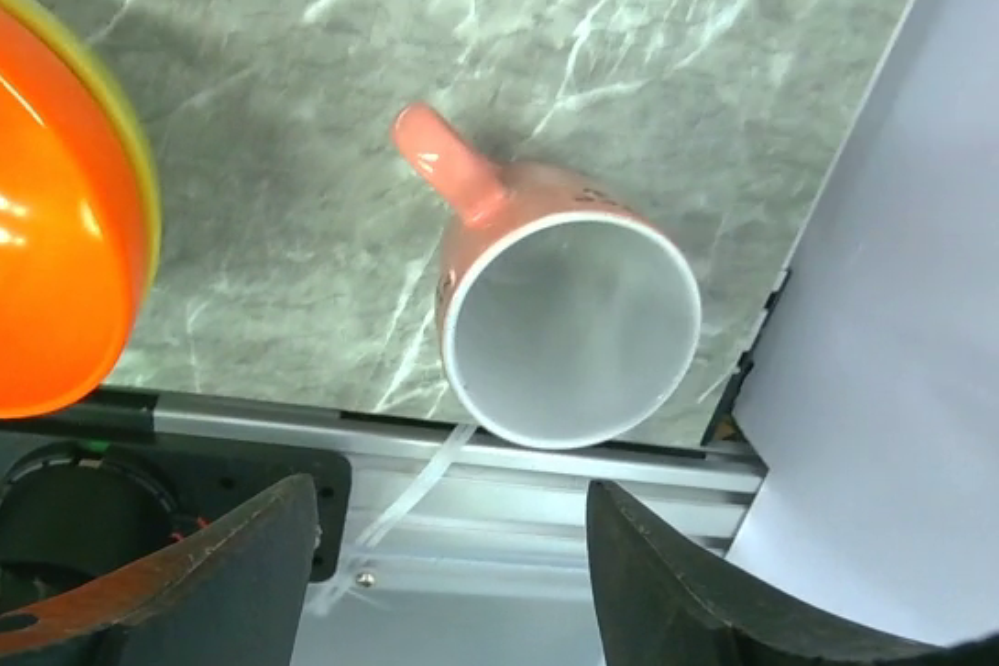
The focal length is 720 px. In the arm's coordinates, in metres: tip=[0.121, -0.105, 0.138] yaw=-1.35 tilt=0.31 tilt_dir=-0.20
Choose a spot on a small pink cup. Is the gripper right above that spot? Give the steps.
Small pink cup: pixel (565, 312)
Where the gripper would land: (412, 247)
Gap right in the picture ≈ 0.049 m
Gap up in the picture ≈ -0.011 m
Picture right, in the arm's axes = (cos(yaw), sin(yaw)) = (cos(-1.35), sin(-1.35)) = (0.219, -0.976)
Picture up, in the arm's axes = (-sin(yaw), cos(yaw)) = (0.976, 0.219)
Move = gap right × picture right + gap up × picture up = 0.049 × (0.219, -0.976) + (-0.011) × (0.976, 0.219) = (0.000, -0.050) m
Goal = tip + move = (0.121, -0.105) + (0.000, -0.050) = (0.121, -0.155) m
Length of the move = √(0.000² + (-0.050)²) = 0.050 m
Lined up (within 0.02 m)? 0.050 ≥ 0.02, so no
